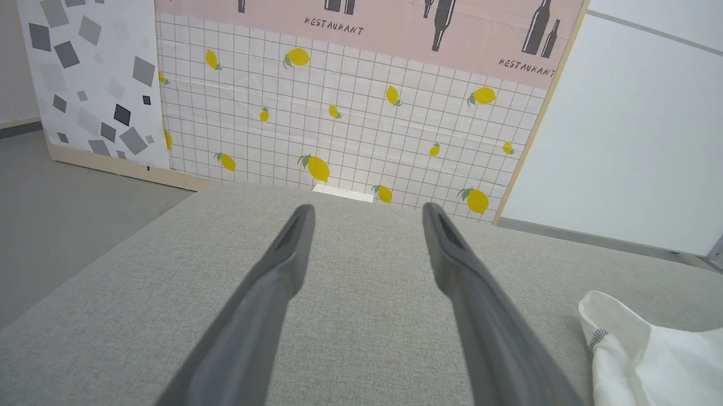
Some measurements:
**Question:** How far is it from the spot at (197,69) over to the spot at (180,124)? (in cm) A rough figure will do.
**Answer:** About 22 centimeters

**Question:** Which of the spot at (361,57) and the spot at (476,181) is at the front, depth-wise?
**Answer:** The spot at (361,57)

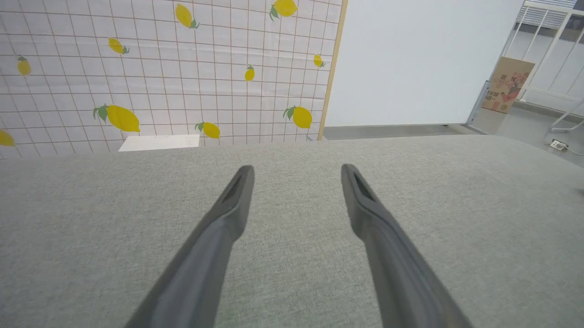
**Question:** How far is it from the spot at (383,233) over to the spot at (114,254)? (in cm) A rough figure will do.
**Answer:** About 18 centimeters

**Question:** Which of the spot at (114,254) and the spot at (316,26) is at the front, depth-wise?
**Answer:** The spot at (114,254)

